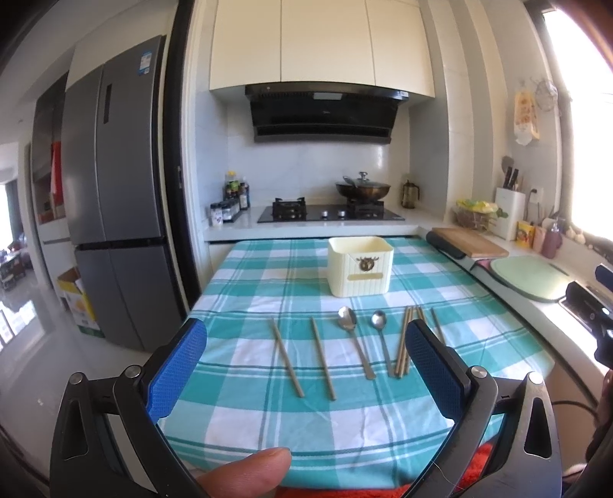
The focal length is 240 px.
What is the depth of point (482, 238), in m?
0.811
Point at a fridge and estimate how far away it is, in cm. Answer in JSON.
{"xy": [111, 180], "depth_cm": 85.4}
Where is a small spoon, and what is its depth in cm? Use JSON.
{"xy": [348, 320], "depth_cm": 49.6}
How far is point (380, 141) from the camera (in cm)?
137.1
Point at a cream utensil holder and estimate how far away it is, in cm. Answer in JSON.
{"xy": [358, 261], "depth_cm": 57.2}
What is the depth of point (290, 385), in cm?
35.1
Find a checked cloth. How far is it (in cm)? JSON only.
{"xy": [384, 428], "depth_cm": 25.6}
